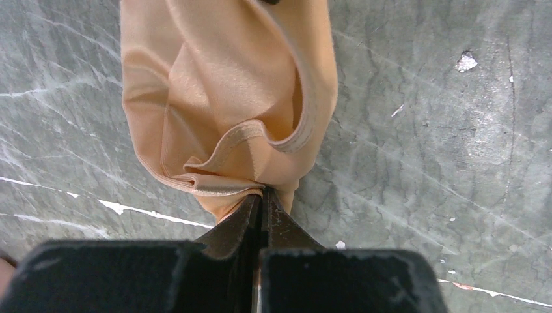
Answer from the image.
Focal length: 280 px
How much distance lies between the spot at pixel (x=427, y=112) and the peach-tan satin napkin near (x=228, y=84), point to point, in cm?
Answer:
Roughly 8.5 centimeters.
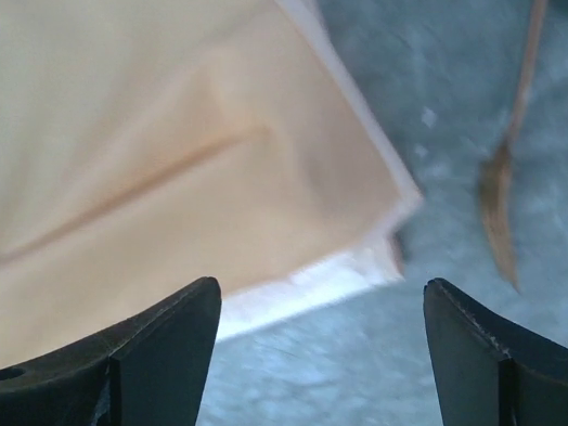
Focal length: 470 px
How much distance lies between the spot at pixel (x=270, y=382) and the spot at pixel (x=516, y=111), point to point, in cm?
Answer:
Roughly 17.3 centimeters.
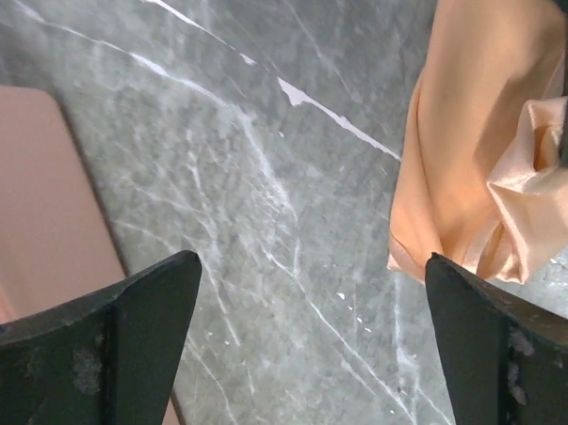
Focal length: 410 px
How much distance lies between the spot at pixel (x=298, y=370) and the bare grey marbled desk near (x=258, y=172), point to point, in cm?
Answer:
Roughly 15.4 centimeters.
